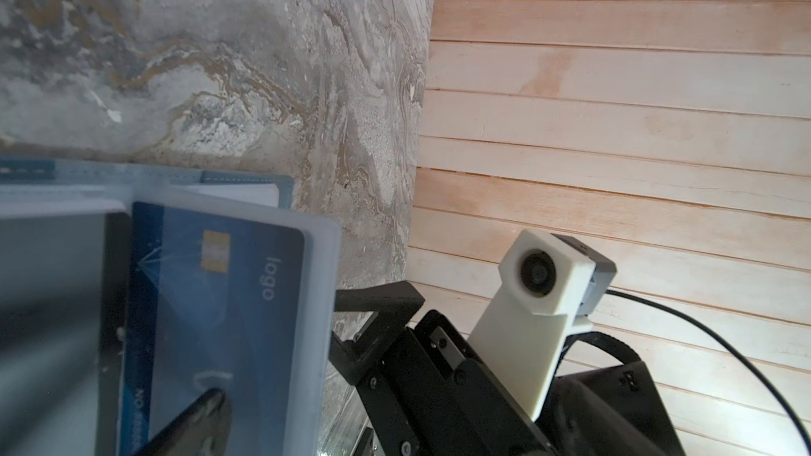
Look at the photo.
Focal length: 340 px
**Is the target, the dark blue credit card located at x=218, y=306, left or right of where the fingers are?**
Left

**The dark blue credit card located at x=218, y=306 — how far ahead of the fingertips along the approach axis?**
0.6 inches

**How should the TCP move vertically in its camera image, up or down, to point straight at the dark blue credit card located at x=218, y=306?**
Up

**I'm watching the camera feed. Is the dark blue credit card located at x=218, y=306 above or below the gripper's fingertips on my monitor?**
Above

